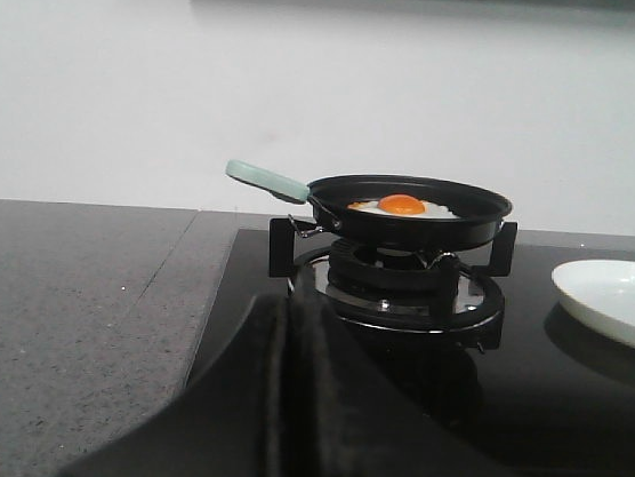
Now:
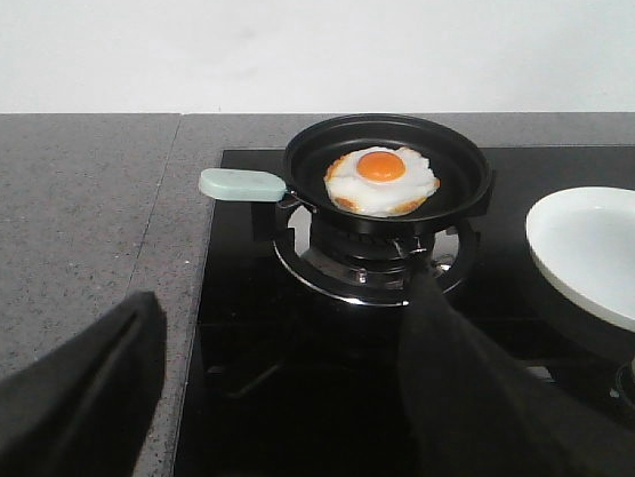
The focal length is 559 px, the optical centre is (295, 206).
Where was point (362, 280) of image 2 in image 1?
[385, 308]
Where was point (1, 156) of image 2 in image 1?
[17, 223]
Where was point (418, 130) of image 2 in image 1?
[435, 188]
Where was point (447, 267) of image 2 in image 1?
[473, 307]
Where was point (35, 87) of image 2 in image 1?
[63, 176]
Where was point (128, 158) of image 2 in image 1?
[143, 232]
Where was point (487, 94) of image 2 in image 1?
hidden
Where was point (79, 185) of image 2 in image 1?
[91, 244]
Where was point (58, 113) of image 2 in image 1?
[79, 204]
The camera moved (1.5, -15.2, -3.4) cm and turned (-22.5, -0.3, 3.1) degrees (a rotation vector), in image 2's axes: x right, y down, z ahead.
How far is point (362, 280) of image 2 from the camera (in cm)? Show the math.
Same point in image 1: (385, 308)
Lens distortion: small
With the camera's turn undone = (385, 308) rotated by (22.5, 0.3, -3.1) degrees = (388, 80)
Disparity in y = 80 - 280 = -200 px
Pixels from centre = 80 - 206 = -126 px
Depth = (focal length * move down - pixels from centre * move ahead) / disparity = (559 * (-15.2) - (-126) * (-3.4)) / (-200) = (-8496.8 - 428.4) / (-200) = -8925.2 / (-200) = 44.6 cm
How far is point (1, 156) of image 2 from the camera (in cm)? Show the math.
Same point in image 1: (17, 223)
Lens distortion: small
With the camera's turn undone = (17, 223) rotated by (22.5, 0.3, -3.1) degrees = (-2, 11)
Disparity in y = 11 - 156 = -145 px
Pixels from centre = 11 - 206 = -195 px
Depth = (focal length * move down - pixels from centre * move ahead) / disparity = (559 * (-15.2) - (-195) * (-3.4)) / (-145) = (-8496.8 - 663) / (-145) = -9159.8 / (-145) = 63.2 cm
